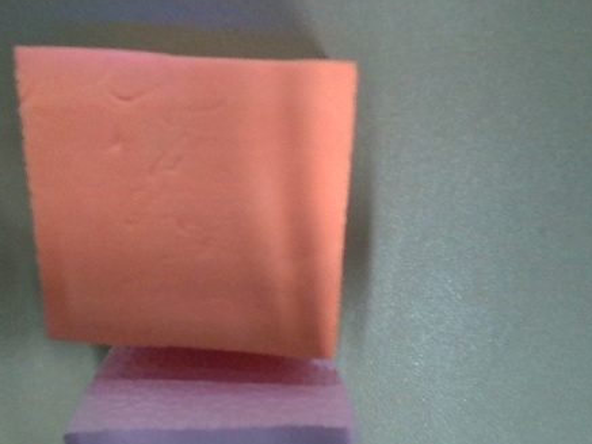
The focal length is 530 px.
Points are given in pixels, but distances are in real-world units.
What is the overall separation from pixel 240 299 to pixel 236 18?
84 millimetres

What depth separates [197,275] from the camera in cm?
10.4

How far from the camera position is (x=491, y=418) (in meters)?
0.182

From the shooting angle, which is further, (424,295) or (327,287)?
(424,295)

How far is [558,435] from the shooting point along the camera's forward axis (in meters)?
0.184

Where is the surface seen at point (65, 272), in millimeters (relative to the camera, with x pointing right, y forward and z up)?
(-47, 103, -10)

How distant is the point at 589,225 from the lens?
6.49 inches

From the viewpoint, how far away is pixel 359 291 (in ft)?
0.554

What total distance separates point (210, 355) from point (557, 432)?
0.131m

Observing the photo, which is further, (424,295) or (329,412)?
(424,295)

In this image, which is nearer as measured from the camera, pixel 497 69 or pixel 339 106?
pixel 339 106

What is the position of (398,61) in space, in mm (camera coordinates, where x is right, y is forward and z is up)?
(29, 152, 45)

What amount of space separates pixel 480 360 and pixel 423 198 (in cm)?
6.0

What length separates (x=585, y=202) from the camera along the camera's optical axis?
6.42 inches

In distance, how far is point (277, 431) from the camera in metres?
0.107

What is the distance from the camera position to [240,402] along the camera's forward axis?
0.113 meters

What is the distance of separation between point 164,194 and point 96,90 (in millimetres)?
23

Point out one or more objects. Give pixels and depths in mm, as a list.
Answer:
- orange block (187, 202): 101 mm
